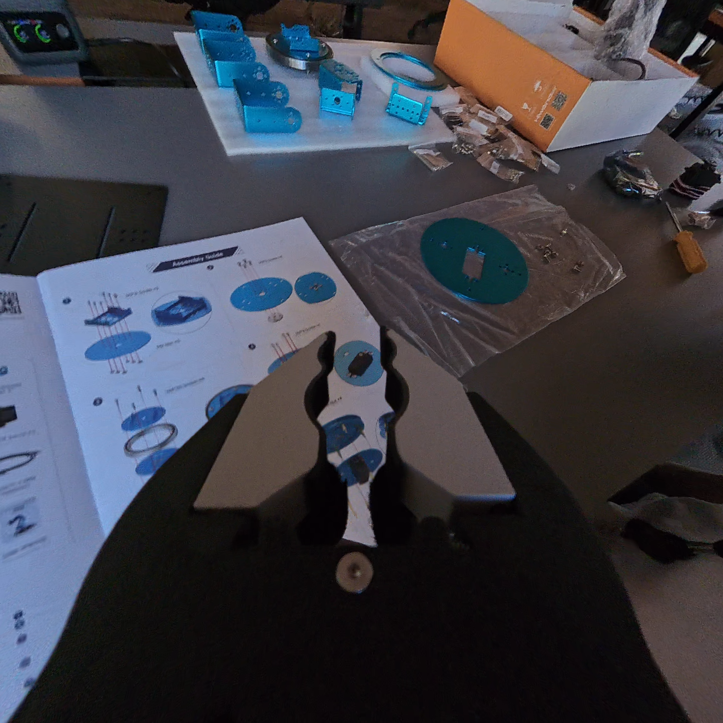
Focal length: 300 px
camera-to-spot at pixel 287,33 distance (centimeters):
42.8
depth at the spot at pixel 266,427 (centimeters):
8.2
the spot at pixel 22,262 distance from viewpoint (centimeters):
22.3
nearer item, the spot at pixel 424,178 vs the spot at pixel 411,17:
spot at pixel 424,178
the spot at pixel 527,105 to the spot at pixel 424,178 dist (centimeters):
24.2
nearest pick (the spot at pixel 170,354, the spot at pixel 527,105):
spot at pixel 170,354
Euclidean the spot at pixel 22,262–the spot at pixel 266,427 (centimeters):
28.0
